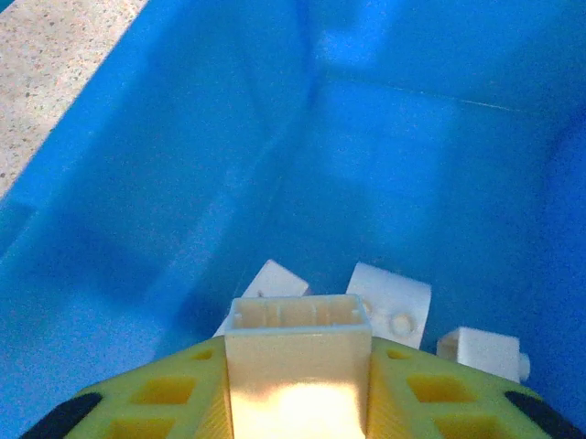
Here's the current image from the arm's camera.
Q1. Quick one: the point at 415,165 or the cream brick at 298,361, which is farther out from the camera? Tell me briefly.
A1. It would be the point at 415,165.

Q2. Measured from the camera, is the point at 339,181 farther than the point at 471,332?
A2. yes

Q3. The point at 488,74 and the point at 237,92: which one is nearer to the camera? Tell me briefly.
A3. It's the point at 237,92.

